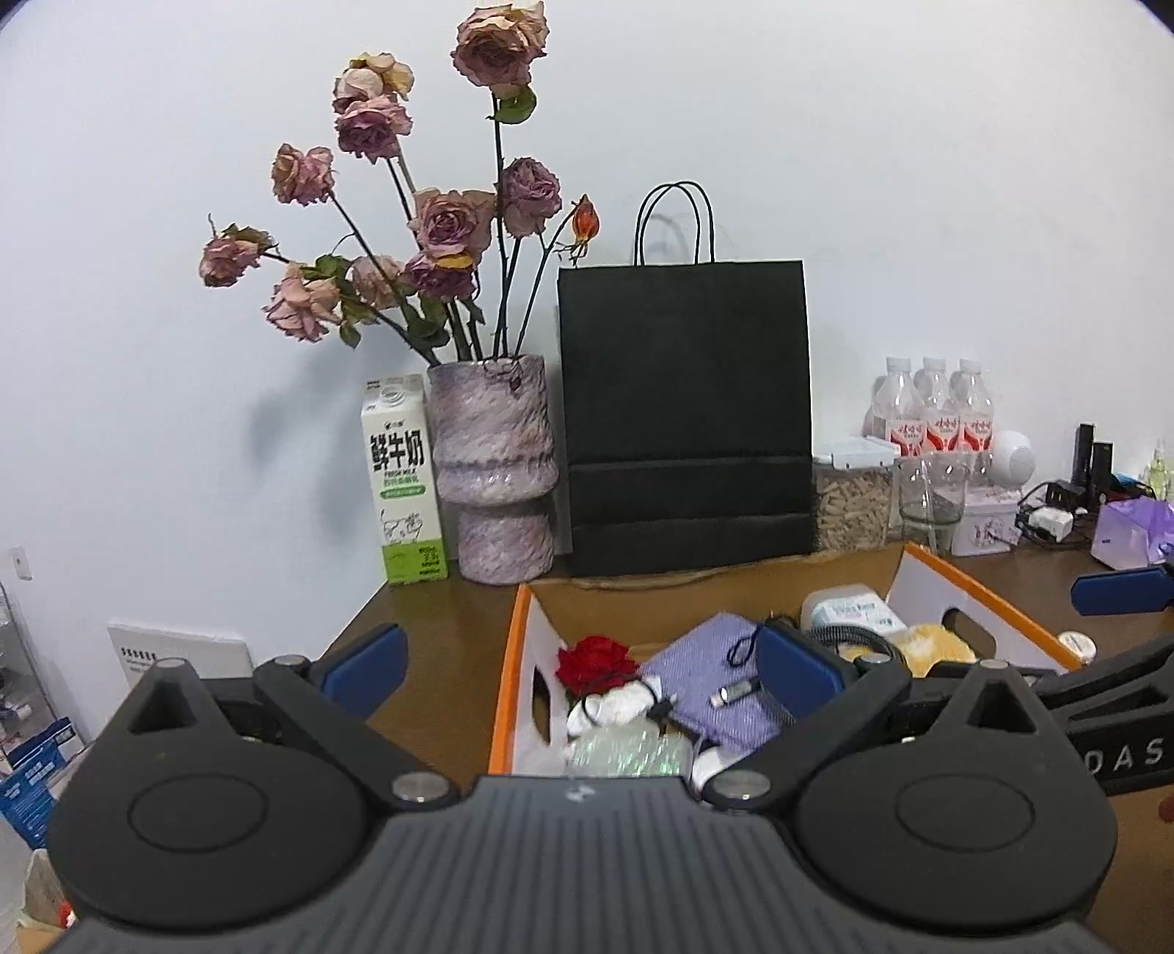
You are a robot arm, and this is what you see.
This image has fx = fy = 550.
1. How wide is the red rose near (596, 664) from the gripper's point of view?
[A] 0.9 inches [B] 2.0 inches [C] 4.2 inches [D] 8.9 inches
[B] 2.0 inches
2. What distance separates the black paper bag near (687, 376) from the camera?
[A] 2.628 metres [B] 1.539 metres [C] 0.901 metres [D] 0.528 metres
[D] 0.528 metres
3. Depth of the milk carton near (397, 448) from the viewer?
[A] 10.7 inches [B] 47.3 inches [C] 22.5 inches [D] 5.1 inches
[C] 22.5 inches
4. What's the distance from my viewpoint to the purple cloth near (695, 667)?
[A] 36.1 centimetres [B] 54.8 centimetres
[A] 36.1 centimetres
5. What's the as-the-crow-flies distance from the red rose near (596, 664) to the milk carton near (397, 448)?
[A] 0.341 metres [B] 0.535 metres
[A] 0.341 metres
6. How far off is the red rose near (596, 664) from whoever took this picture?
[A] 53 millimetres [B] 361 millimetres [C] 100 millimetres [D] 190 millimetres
[B] 361 millimetres
